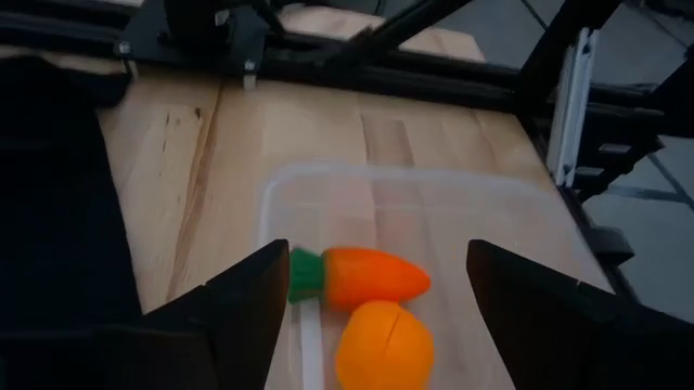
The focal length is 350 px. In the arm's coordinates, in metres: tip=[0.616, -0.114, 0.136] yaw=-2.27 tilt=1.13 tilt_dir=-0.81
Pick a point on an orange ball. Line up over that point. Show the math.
Orange ball: at (384, 359)
Where the gripper would land: (320, 379)
Gap right in the image ≈ 0.025 m
Gap up in the image ≈ 0.000 m
Image right, in the arm's axes = (cos(yaw), sin(yaw)) = (cos(-2.27), sin(-2.27)) = (-0.644, -0.765)
Image up, in the arm's axes = (-sin(yaw), cos(yaw)) = (0.765, -0.644)
Move = gap right * image right + gap up * image up = 0.025 * (-0.644, -0.765) + 0.000 * (0.765, -0.644) = (-0.016, -0.019) m
New position = tip + move = (0.616, -0.114) + (-0.016, -0.019) = (0.600, -0.133) m
Distance to move = sqrt((-0.016)^2 + (-0.019)^2) = 0.025 m
Lined up before the move (within 0.02 m)? 0.025 >= 0.02, so no
